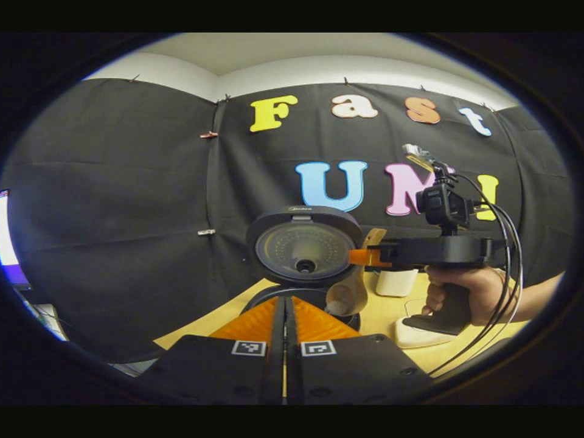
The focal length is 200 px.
Prompt: Check: point (157, 299) nearer than 380 mm to camera?
Response: no

Prompt: Point (157, 299) from point (218, 173), distance (millimetres)? No need to be exact. Tell me briefly.
Response: Close to 891 mm.

Prompt: Relative to the camera, is point (309, 121) farther off than point (229, 163)?
Response: no

Prompt: Depth reading at point (218, 173) (millimetres)? No need to be exact. Answer in a sentence.
Response: Point (218, 173) sits about 1047 mm away.

Prompt: Estimate how far from the lens point (266, 218) is. [millimetres] No need to be exact. Answer in a sentence.
Response: Point (266, 218) sits about 345 mm away.

